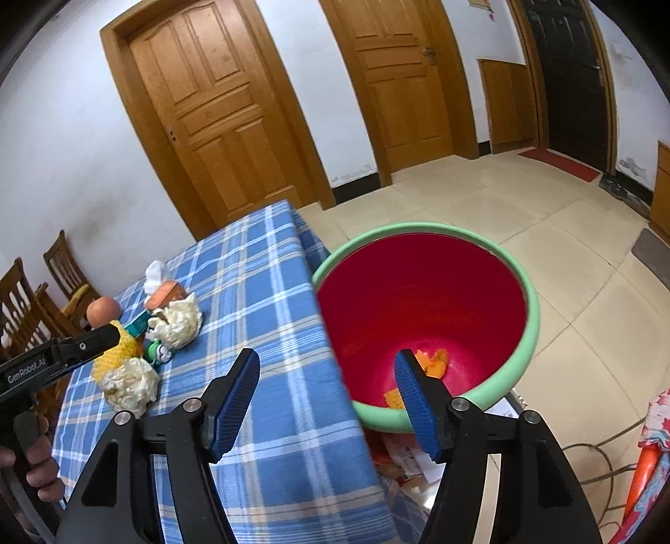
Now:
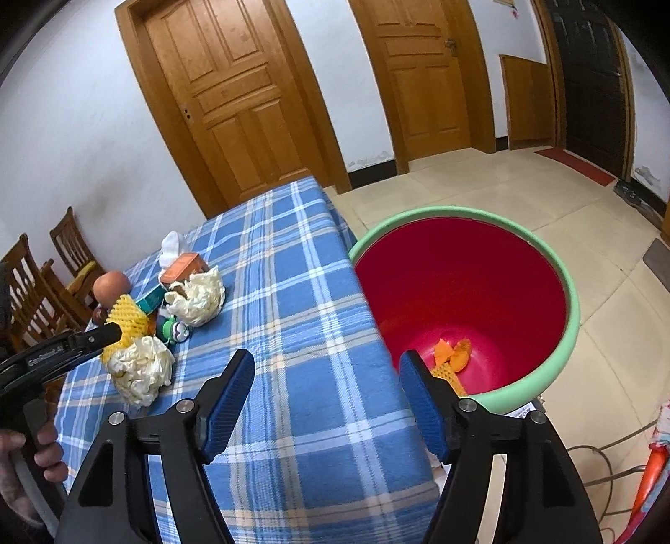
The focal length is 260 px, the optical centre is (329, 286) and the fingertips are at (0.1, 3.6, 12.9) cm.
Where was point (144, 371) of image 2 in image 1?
[132, 389]
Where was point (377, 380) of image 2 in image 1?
[326, 394]
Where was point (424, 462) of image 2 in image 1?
[368, 468]
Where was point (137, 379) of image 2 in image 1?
[126, 395]
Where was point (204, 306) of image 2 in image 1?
[182, 330]
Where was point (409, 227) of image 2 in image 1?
[374, 245]
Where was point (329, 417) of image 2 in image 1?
[284, 427]
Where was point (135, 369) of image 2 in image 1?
[124, 387]
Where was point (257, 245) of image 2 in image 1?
[231, 271]
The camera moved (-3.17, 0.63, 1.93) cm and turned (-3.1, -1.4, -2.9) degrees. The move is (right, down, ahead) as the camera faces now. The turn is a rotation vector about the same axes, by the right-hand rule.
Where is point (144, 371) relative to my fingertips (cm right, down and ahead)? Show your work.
Same point in image 1: (132, 389)
Lens distortion: too large to triangulate
Estimated depth: about 17.8 cm
Right of the camera: about -16.5 cm
Down from the camera: about 7.6 cm
Offset = (right, down, depth) - fingertips = (-16.5, 7.6, 17.8) - (0.1, 3.6, 12.9) = (-16.6, 4.0, 4.9) cm
Is that point where the fingertips would close? no
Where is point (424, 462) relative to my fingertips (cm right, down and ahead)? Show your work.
Same point in image 1: (368, 468)
Lens distortion: too large to triangulate
Estimated depth: about 11.1 cm
Right of the camera: about 5.2 cm
Down from the camera: about 9.6 cm
Offset = (right, down, depth) - fingertips = (5.2, 9.6, 11.1) - (0.1, 3.6, 12.9) = (5.1, 6.0, -1.8) cm
Is that point where the fingertips would close? no
